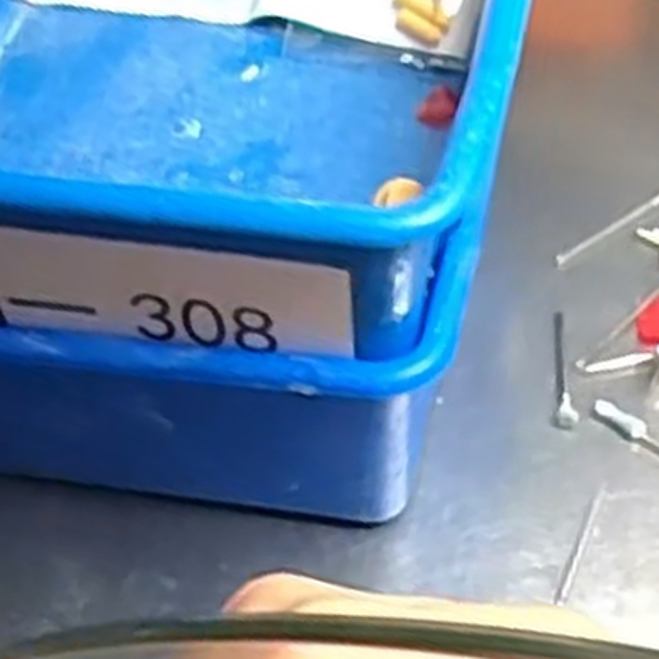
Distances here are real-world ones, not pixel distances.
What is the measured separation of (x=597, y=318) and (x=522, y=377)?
0.030 meters

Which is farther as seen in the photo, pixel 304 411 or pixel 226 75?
pixel 226 75

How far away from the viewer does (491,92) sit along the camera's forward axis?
0.758ft

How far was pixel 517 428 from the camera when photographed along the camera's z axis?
318mm

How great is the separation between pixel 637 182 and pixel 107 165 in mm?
156

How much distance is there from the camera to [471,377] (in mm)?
329

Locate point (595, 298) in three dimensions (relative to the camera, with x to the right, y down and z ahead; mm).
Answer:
(71, -8, 348)

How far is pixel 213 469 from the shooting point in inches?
11.24

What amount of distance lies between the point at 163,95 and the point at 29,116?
0.036 m

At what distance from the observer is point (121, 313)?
250 mm

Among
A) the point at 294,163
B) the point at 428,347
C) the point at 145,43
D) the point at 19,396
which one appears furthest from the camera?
the point at 145,43

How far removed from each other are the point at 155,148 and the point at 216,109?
0.020 metres

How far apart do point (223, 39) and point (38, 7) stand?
5.7 cm

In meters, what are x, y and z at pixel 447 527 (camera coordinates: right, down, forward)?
(0.028, 0.046, 0.300)

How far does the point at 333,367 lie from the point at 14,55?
16.5 centimetres

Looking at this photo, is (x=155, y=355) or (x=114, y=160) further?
(x=114, y=160)

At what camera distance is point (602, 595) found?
0.283m

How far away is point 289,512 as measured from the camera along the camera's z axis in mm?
301

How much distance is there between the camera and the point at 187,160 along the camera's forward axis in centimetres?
32.1

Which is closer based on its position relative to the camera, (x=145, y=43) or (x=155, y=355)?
(x=155, y=355)

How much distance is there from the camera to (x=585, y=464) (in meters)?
0.309

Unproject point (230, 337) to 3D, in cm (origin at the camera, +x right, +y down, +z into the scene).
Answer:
(-1.9, 0.2, 25.0)

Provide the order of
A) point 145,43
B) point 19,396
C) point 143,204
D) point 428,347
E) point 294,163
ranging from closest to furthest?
point 143,204
point 428,347
point 19,396
point 294,163
point 145,43
